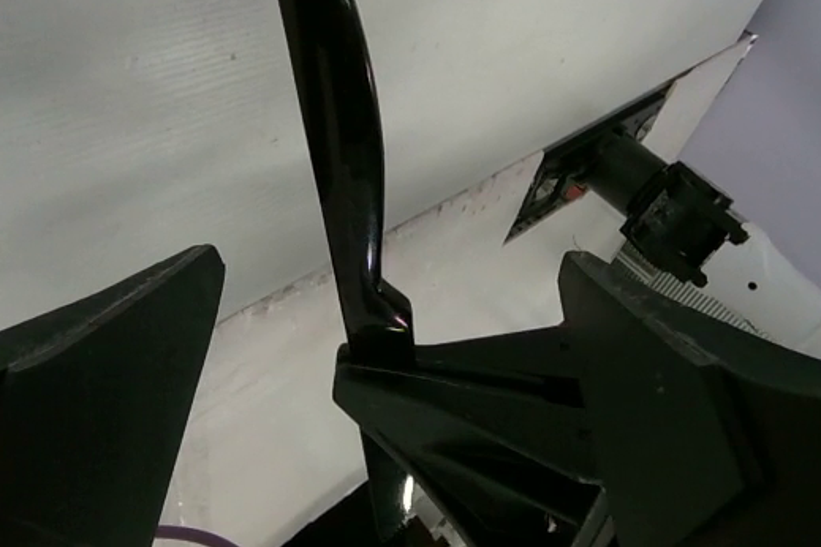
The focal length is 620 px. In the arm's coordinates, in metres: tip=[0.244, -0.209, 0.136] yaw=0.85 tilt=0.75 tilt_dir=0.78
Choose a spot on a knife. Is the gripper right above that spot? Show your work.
Knife: at (331, 101)
Going straight down, the gripper lands at: (158, 33)
Error right in the image: about -0.005 m, after correcting for the viewing angle (in raw pixels, the point is right of the landing spot)
Error up in the image: about 0.051 m, after correcting for the viewing angle (in raw pixels, the point is below the landing spot)
Image right, in the arm's axes = (cos(yaw), sin(yaw)) = (cos(0.85), sin(0.85)) = (0.660, 0.751)
Image up, in the arm's axes = (-sin(yaw), cos(yaw)) = (-0.751, 0.660)
Move = error right * image right + error up * image up = -0.005 * (0.660, 0.751) + 0.051 * (-0.751, 0.660) = (-0.042, 0.030) m
Goal = tip + move = (0.244, -0.209) + (-0.042, 0.030) = (0.202, -0.179) m
Length of the move = sqrt((-0.042)^2 + 0.030^2) = 0.052 m
Lined up (within 0.02 m)? 0.052 >= 0.02, so no
